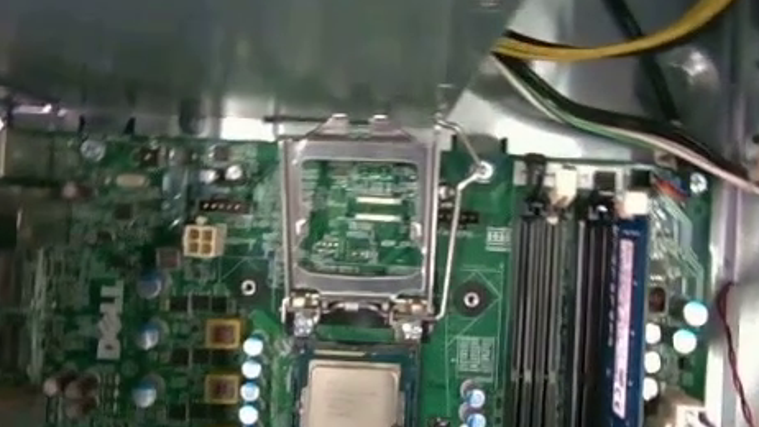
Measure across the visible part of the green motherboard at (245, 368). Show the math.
Physical size ≈ 16.7 cm
Edges: (23, 358), (514, 381)
Size in pixels = √((514 − 23)² + (381 − 358)²) = 492 px
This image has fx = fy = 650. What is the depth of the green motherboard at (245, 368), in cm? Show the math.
Distance from the camera = focal length × physical size / size in pixels = 650 × 16.7 / 492 = 22.1 cm
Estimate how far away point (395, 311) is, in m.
0.217
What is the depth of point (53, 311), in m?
0.220
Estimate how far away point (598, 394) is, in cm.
21.4
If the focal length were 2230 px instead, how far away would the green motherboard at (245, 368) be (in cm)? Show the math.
Distance from the camera = focal length × physical size / size in pixels = 2230 × 16.7 / 492 = 75.7 cm
